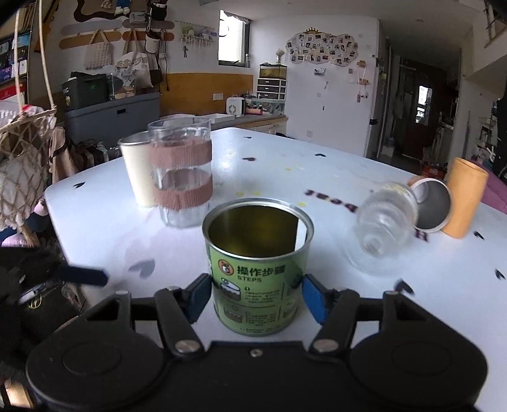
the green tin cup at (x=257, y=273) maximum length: 9 centimetres
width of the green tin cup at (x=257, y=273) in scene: 5 centimetres
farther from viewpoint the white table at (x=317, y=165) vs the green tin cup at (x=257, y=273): the white table
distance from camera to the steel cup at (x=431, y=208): 29 centimetres
